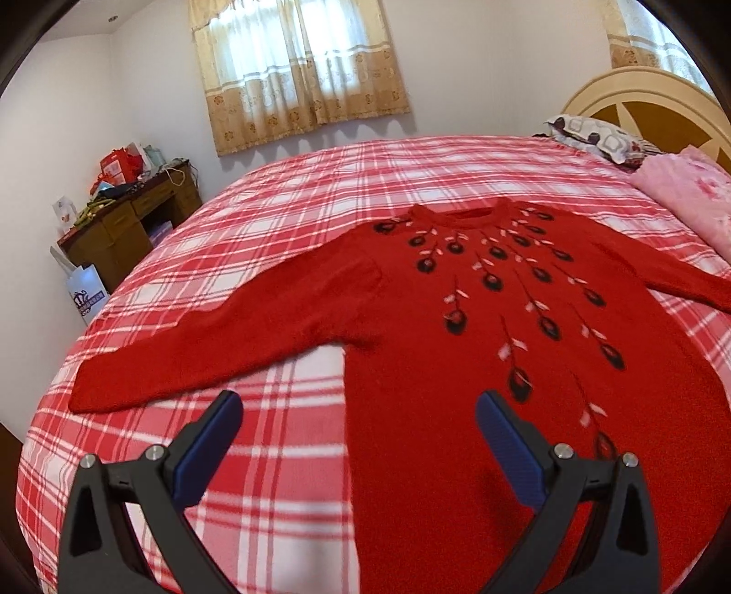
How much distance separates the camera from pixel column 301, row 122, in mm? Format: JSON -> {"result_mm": 1655}
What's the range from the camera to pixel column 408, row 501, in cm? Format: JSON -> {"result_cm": 13.0}
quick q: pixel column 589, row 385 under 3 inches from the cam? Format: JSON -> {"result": false}
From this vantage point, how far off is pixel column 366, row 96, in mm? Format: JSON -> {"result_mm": 1549}
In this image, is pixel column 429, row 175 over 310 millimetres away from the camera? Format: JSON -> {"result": true}
